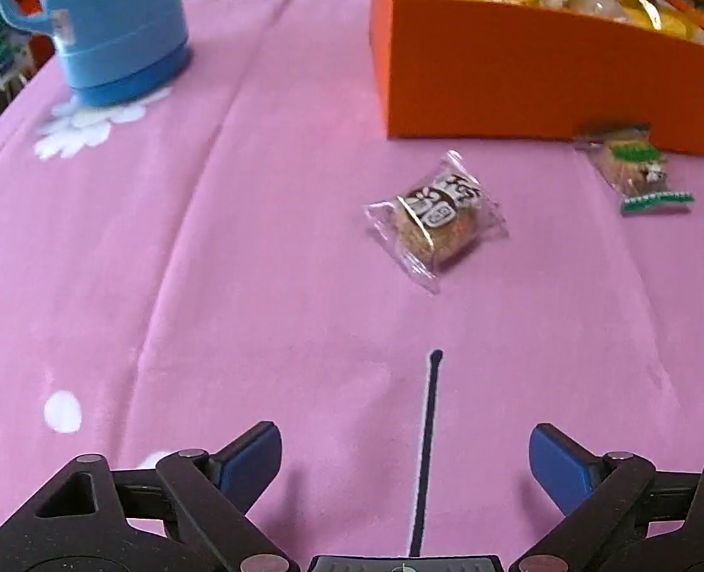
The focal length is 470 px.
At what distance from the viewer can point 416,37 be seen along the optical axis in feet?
0.806

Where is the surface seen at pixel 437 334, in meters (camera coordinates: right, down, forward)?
(0.040, 0.022, 0.218)

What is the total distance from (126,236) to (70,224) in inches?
2.18

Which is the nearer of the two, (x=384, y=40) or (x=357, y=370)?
(x=357, y=370)

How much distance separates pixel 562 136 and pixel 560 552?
30.7 cm

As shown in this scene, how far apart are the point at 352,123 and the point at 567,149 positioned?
0.503ft

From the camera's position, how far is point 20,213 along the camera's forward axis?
11.53 inches

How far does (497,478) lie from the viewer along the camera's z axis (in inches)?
6.89

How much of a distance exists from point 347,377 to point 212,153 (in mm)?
192

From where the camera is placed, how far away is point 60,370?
0.214 metres

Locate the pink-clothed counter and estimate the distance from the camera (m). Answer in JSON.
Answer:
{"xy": [146, 251], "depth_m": 0.258}

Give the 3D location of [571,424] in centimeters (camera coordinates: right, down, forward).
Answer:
(9.6, 6.1, 18.6)

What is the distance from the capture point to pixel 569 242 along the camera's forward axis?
249 millimetres

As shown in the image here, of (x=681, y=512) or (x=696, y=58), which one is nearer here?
(x=681, y=512)

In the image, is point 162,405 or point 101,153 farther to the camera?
point 101,153

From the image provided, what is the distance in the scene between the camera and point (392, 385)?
0.666 feet

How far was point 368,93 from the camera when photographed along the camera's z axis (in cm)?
34.6

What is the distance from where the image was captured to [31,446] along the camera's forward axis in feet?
0.616
